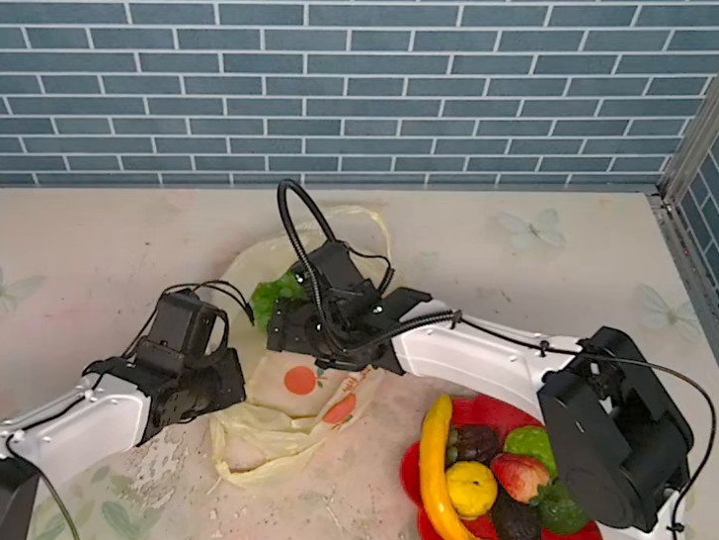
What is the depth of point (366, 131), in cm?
118.0
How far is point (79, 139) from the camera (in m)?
1.193
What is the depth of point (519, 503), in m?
0.837
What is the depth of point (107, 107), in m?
1.134
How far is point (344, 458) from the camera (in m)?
0.931
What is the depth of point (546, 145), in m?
1.205
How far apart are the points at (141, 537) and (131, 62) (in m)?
0.659
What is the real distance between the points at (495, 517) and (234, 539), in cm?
31.1
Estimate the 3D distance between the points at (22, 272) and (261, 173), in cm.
41.9
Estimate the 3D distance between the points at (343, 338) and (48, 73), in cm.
65.7
